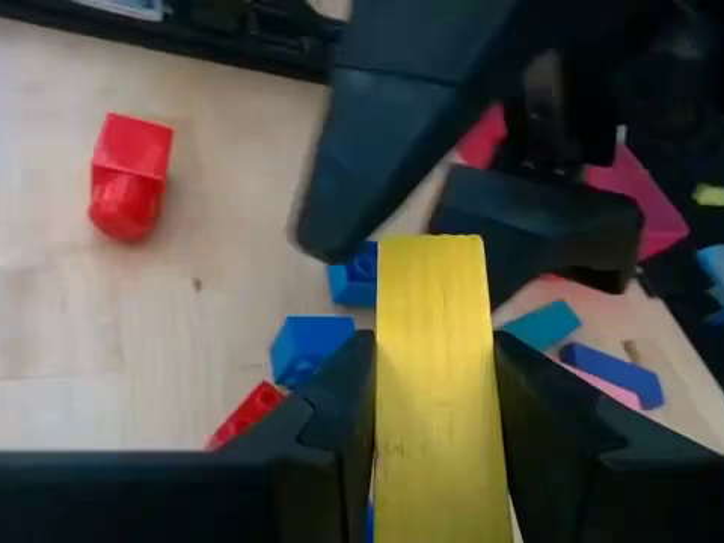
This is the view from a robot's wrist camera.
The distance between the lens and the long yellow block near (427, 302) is 9.9 centimeters.
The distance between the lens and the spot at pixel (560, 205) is 13.8 centimeters.
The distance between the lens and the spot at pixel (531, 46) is 8.5 centimeters.
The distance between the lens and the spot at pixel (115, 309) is 22.2 centimeters.
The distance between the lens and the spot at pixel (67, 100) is 28.1 centimeters.
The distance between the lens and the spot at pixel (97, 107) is 28.7 centimeters.
